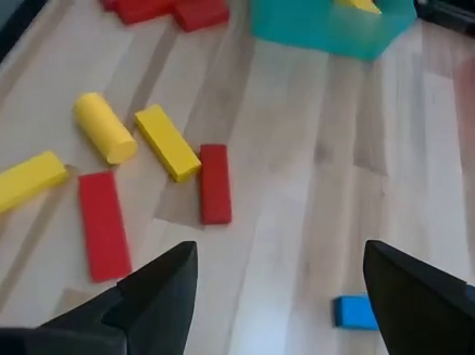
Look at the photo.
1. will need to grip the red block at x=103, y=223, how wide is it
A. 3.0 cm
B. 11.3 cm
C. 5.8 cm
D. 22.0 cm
A
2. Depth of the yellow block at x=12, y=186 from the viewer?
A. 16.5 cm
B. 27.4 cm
B
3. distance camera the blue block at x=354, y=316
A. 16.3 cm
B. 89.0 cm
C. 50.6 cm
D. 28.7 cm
D
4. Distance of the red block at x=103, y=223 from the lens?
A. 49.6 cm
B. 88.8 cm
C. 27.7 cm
C
